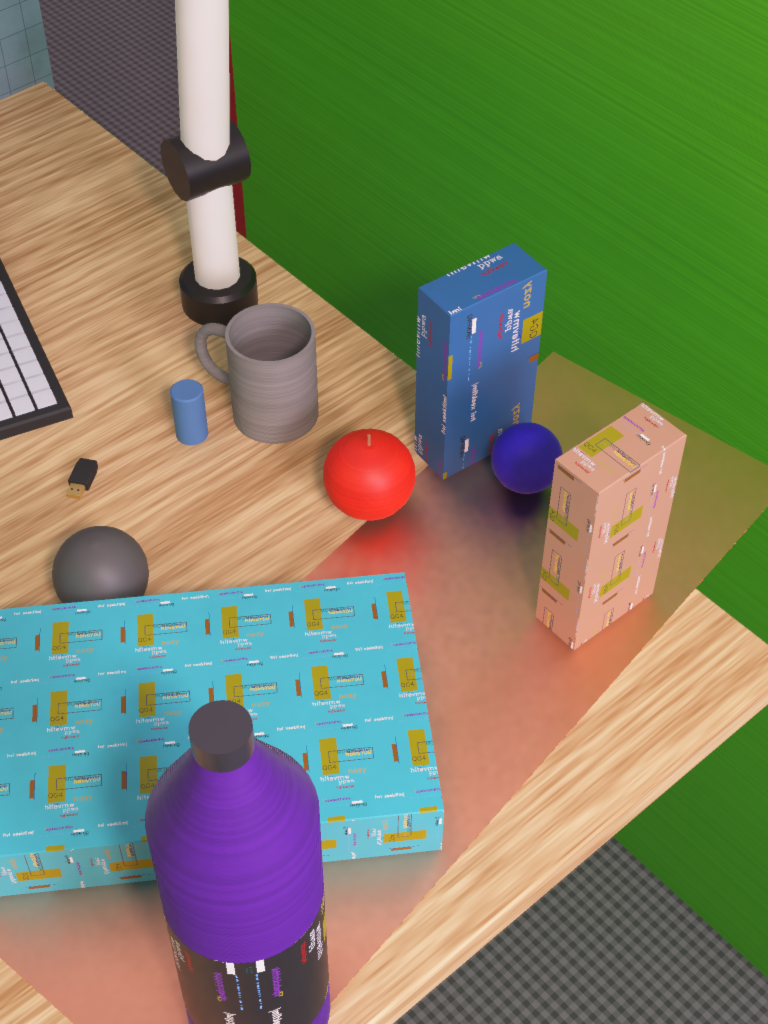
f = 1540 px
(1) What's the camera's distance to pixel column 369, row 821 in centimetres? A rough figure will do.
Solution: about 98 cm
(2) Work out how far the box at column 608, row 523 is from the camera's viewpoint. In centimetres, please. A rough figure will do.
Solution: about 104 cm
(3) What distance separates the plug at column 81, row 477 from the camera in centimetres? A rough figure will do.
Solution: about 123 cm
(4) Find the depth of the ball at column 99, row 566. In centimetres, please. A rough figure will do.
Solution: about 110 cm
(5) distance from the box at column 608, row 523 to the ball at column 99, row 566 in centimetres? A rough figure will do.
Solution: about 36 cm
